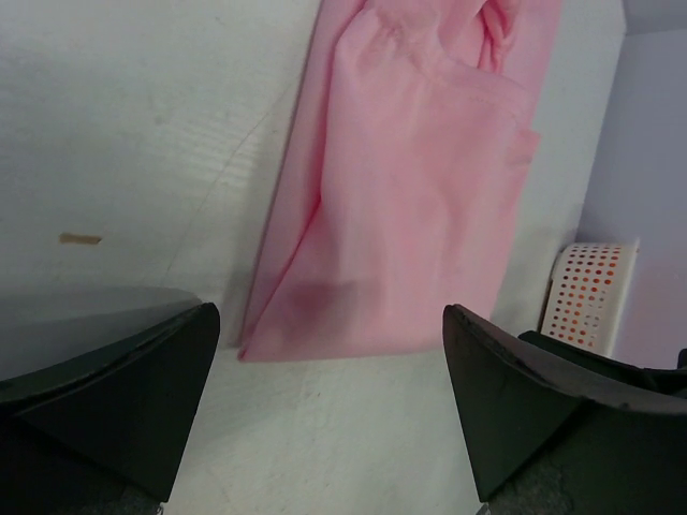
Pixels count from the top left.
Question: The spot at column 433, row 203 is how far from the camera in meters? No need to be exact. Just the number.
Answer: 0.23

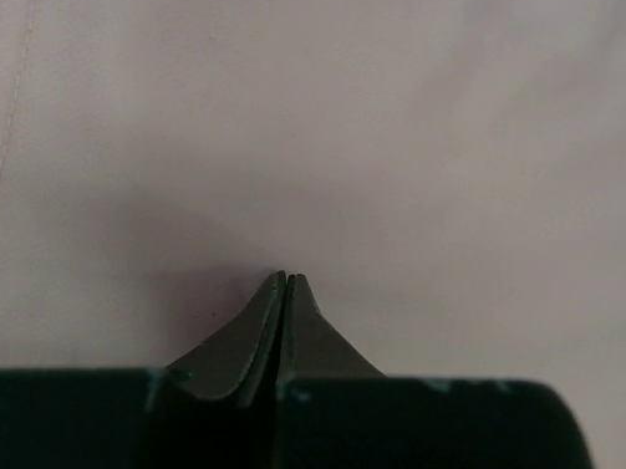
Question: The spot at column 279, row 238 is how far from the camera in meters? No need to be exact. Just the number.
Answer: 0.15

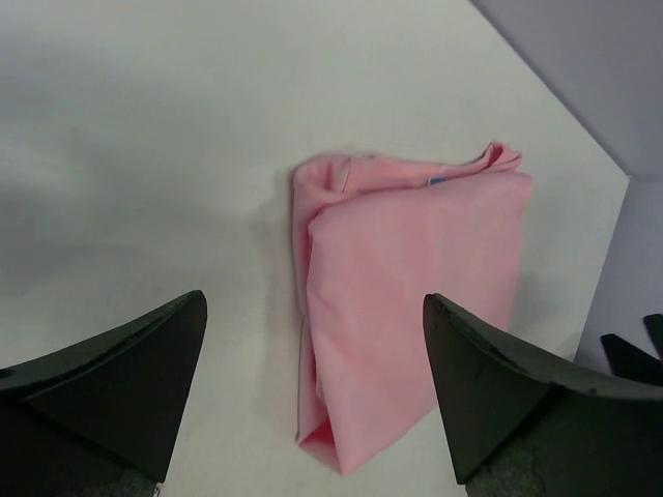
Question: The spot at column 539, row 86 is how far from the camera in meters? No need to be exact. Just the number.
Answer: 0.39

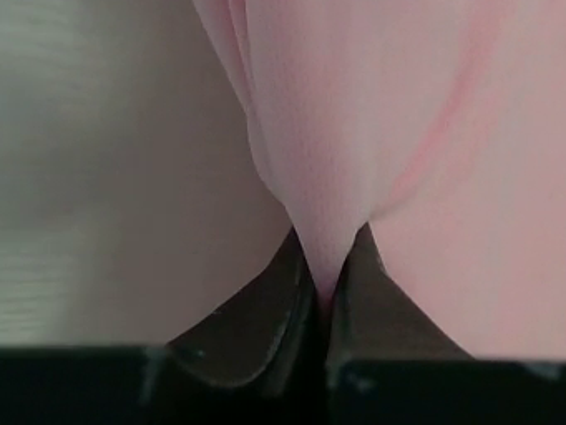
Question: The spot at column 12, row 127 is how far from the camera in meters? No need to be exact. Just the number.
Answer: 0.17

